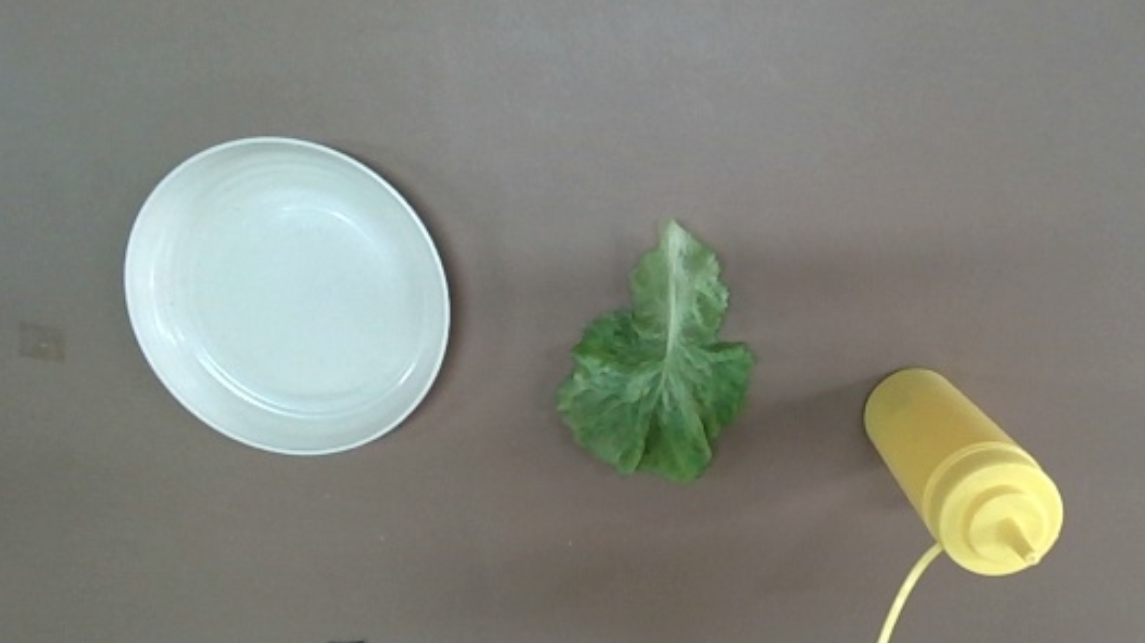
If the image were rotated a full 360 degrees, which side would the plate at (288, 291) be on, left or right?
A) right
B) left
B

From the camera's angle, does the yellow squeeze bottle at (981, 492) head right if it's pushed away from the lettuce leaf at (654, 388)?
A) no
B) yes
B

If the image were wrongly displayed as its mirror image, which way would one look from the yellow squeeze bottle at (981, 492) to find the lettuce leaf at (654, 388), right or left?
A) right
B) left
A

